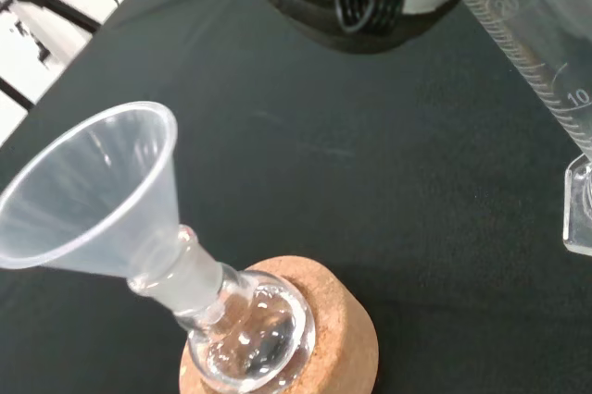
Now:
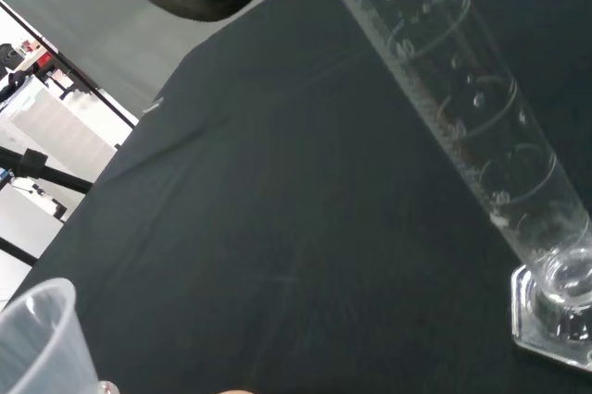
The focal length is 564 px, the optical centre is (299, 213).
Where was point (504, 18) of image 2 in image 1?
out of view
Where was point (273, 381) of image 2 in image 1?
[324, 253]
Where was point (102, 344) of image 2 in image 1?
hidden
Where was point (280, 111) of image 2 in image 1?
out of view
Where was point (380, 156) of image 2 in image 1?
[460, 30]
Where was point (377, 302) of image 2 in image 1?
[451, 187]
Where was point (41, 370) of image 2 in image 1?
[141, 199]
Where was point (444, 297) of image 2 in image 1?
[534, 190]
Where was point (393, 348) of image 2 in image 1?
[468, 236]
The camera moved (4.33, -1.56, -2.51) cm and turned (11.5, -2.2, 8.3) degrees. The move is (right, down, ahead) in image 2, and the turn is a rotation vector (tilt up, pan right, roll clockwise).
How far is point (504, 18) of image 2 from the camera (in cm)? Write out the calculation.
Same point in image 1: out of view, so can't triangulate
Depth ≈ 39.4 cm
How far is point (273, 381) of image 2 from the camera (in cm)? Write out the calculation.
Same point in image 1: (324, 253)
Lens distortion: small
Corrected for the turn = (324, 253) rotated by (-11.5, 2.2, -8.3) degrees = (361, 364)
Disparity in x = 361 - 273 = 88 px
Pixels from centre = 361 - 299 = 62 px
Depth = (focal length · move right - pixels from centre · move ahead) / disparity = (564 · 4.33 - 62 · (-2.51)) / 88 = (2442.12 - (-155.62)) / 88 = 2597.74 / 88 = 29.5 cm
